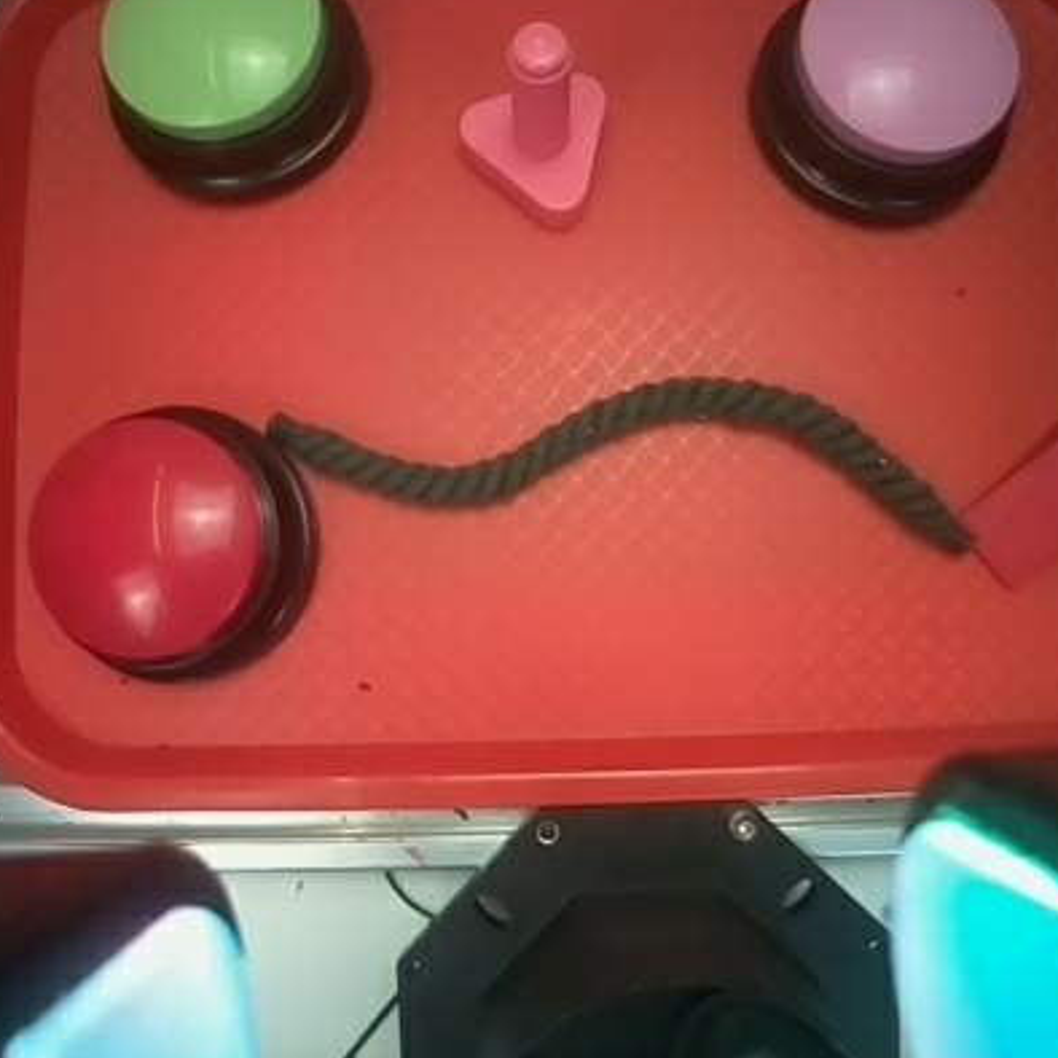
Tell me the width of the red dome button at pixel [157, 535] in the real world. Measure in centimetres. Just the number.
8.2
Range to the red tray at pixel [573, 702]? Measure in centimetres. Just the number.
28.8
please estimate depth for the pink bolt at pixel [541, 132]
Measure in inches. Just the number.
10.6
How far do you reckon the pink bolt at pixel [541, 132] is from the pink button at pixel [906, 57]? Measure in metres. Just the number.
0.116
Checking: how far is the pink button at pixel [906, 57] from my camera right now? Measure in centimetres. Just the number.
26.6
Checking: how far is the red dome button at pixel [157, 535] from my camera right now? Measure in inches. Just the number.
10.0
